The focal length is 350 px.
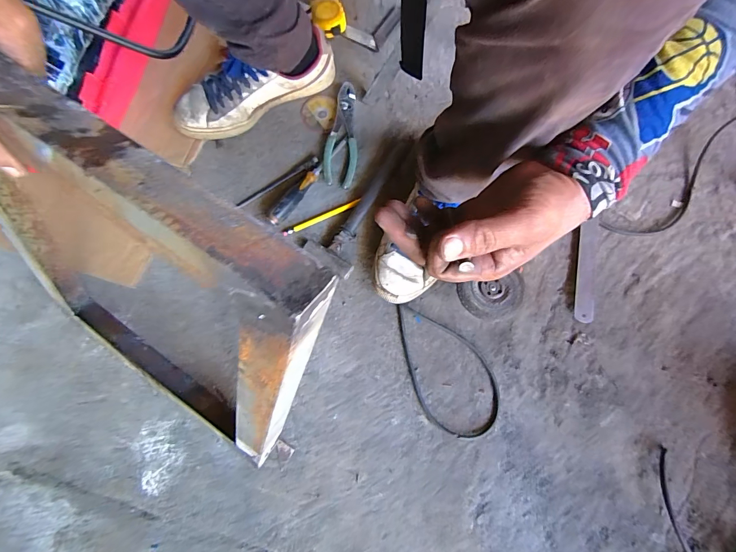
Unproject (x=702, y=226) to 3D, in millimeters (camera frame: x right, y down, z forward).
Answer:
(556, -83, 587)

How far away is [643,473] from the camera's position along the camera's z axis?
0.486 m

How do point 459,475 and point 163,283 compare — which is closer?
point 459,475

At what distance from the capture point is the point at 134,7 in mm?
598

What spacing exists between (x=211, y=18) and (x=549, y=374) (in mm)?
676

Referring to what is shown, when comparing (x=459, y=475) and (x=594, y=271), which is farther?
(x=594, y=271)

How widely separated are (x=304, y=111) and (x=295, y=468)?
57.4 cm

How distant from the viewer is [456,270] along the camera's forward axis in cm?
25.9

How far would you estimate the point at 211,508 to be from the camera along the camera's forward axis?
48.2 centimetres

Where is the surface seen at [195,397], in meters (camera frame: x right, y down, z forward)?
(-0.243, 0.170, 0.497)

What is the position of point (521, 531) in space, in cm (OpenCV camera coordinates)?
(20.6, 34.3, 47.3)

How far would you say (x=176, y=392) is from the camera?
0.494 metres

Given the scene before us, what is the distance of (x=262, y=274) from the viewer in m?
0.186

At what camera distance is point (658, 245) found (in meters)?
0.571

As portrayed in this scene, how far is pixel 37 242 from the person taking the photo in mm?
423

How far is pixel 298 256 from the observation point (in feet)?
0.655

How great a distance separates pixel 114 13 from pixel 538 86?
27.80 inches

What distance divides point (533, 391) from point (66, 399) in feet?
2.247

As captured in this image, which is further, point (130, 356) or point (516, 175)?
point (130, 356)

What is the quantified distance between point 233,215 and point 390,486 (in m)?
0.445

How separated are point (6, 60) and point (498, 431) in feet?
2.022
